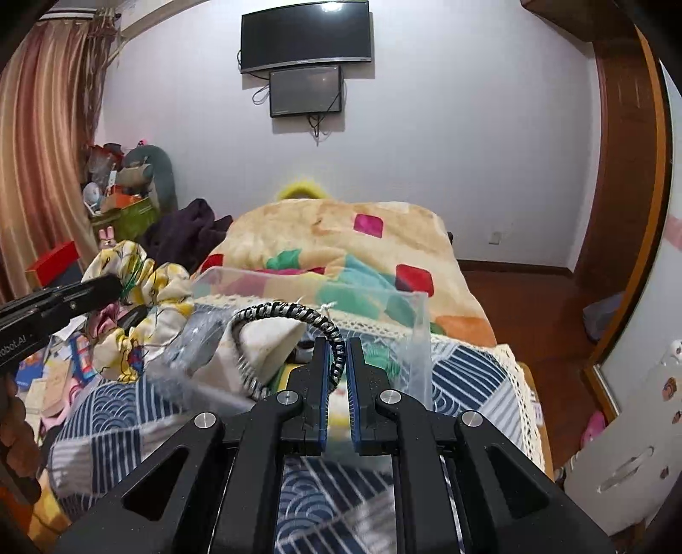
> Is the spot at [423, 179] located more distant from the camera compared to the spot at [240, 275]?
yep
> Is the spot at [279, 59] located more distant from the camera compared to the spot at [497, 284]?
nope
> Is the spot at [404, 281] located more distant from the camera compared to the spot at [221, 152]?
nope
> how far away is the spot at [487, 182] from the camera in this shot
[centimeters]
134cm.
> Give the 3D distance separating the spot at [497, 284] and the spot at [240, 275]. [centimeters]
Roughly 170cm in a straight line.
